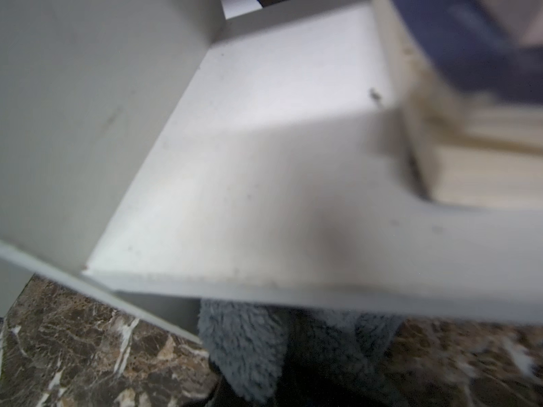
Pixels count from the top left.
the cloth near column 243, row 352 → the spot at pixel column 17, row 237 length: 0.057 meters
the cloth near column 243, row 352 depth value: 0.063 meters
the spot at pixel column 447, row 250 to the spot at pixel column 180, row 72 straight line: 0.102 meters
the spot at pixel column 262, row 183 depth estimate: 0.055 meters
